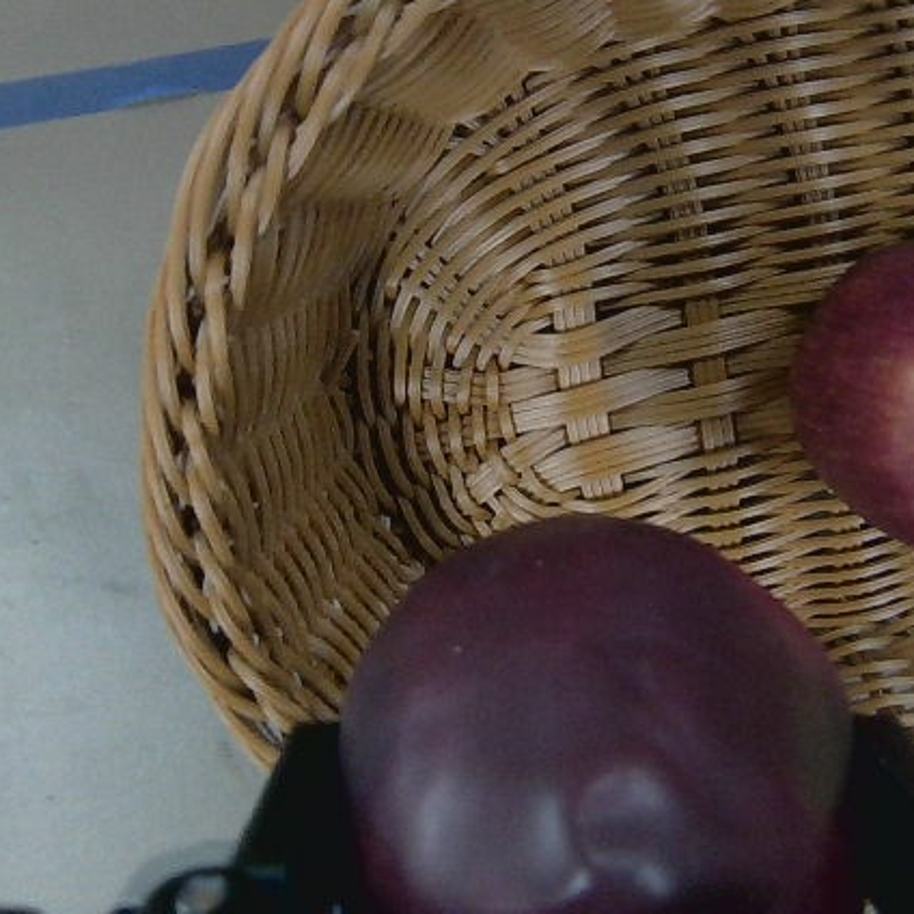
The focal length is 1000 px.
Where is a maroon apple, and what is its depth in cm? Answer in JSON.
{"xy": [593, 725], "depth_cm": 12.2}
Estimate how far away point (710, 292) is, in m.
0.253
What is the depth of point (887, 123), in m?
0.254
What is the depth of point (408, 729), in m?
0.130
